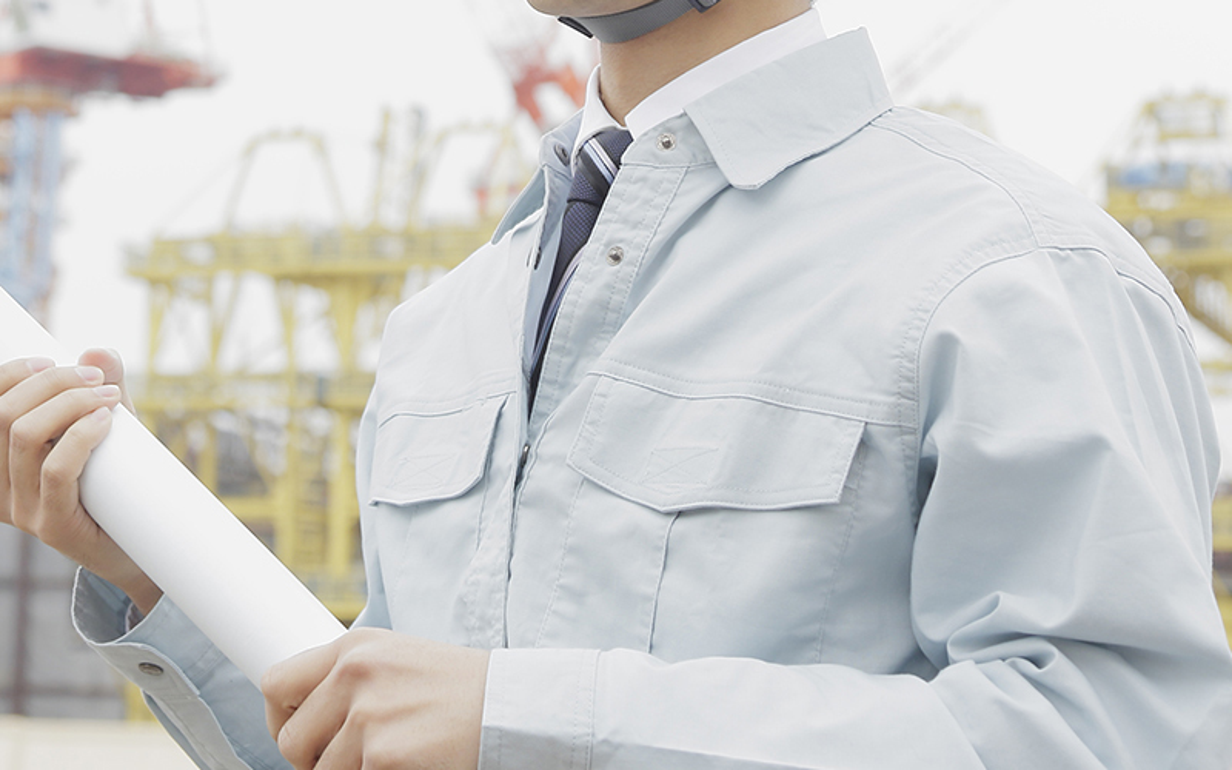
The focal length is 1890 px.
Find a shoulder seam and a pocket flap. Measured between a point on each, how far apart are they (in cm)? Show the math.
Shoulder seam: at (969, 168), depth ≈ 97.0 cm
Pocket flap: at (710, 451), depth ≈ 94.2 cm
Difference across the image ≈ 19.7 cm
Depth difference = 97.0 − 94.2 = 2.8 cm
Distance = √(difference across the image² + depth difference²) = √(19.7² + 2.8²) = 19.9 cm
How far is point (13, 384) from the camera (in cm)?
103.8
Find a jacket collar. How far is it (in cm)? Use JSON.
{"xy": [759, 116], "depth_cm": 101.1}
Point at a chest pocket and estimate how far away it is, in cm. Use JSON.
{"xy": [703, 525], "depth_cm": 93.6}
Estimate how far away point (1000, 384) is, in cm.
88.3
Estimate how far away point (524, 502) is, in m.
0.995
